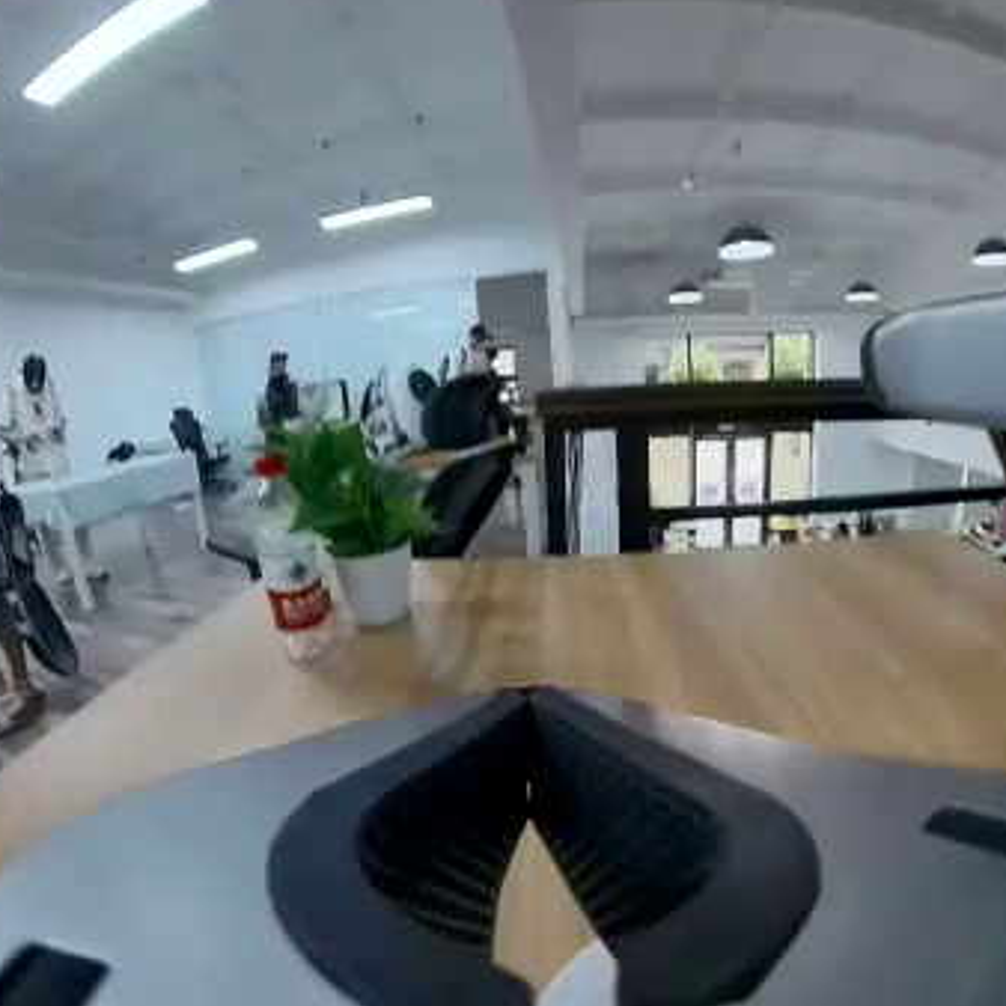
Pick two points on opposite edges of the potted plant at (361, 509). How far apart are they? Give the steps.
Real span ≈ 22.4 cm
Endpoints: (309, 426), (409, 585)
Span in pixels = √((409 − 309)² + (585 − 426)²) = 188 px
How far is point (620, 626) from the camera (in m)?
0.497
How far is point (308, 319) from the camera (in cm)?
522.0
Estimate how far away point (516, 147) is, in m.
4.172
